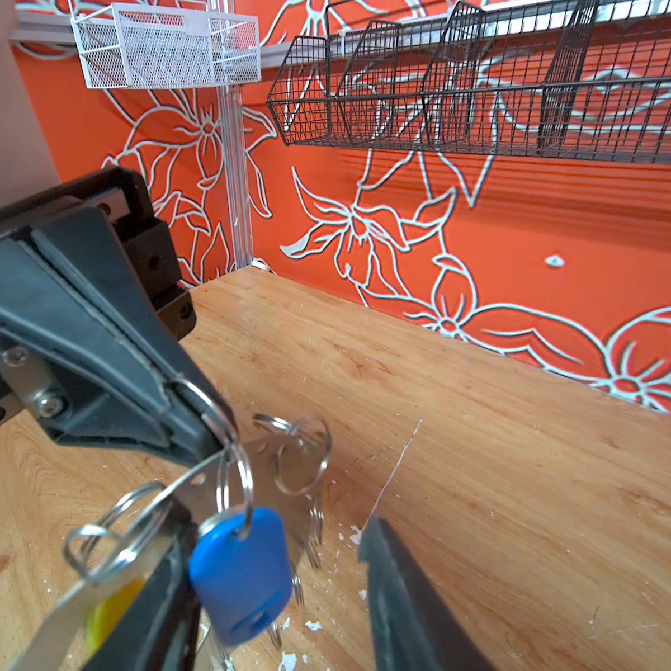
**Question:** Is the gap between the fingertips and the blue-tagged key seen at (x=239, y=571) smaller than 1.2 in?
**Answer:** yes

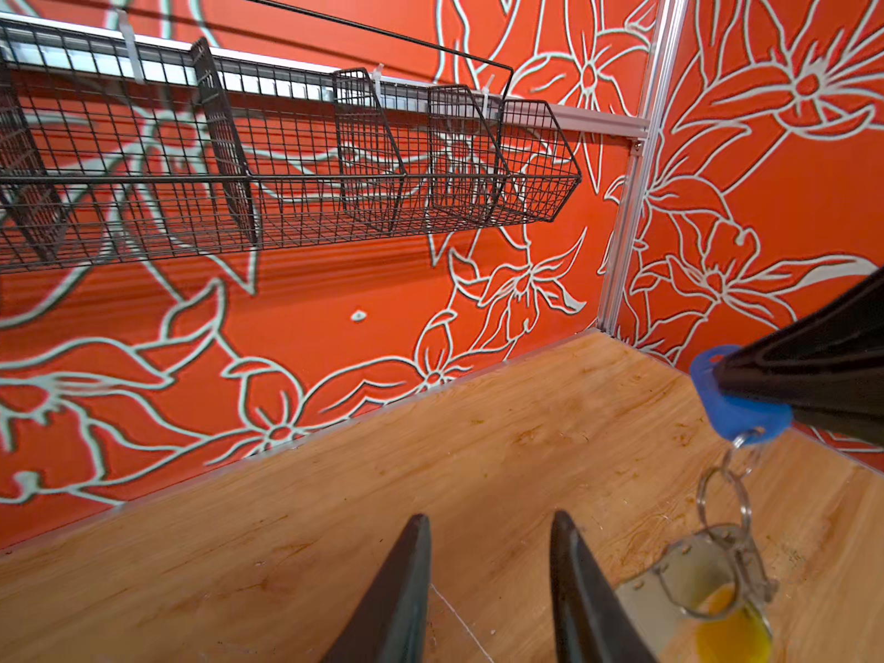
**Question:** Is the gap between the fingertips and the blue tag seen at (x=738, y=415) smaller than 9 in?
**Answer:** yes

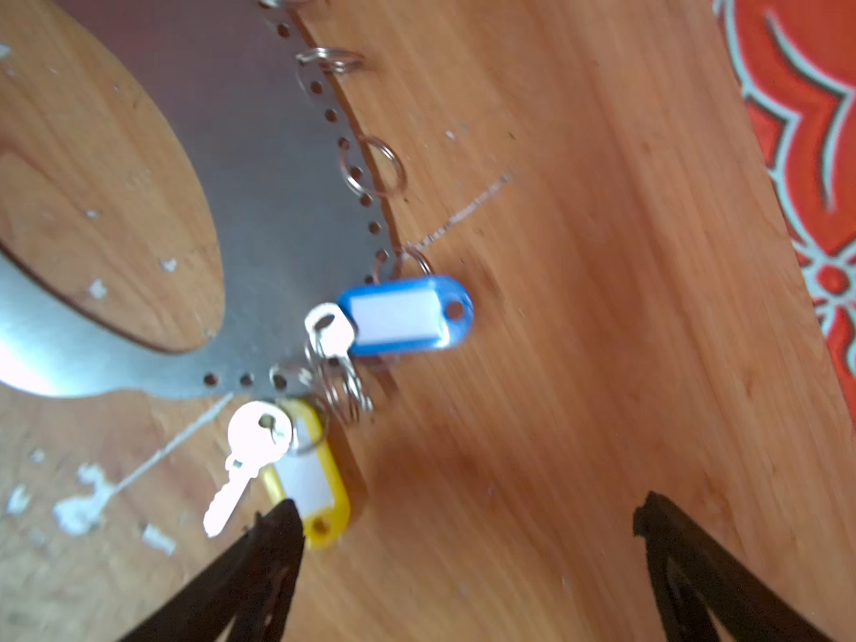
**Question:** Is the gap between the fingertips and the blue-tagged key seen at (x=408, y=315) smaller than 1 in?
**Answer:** no

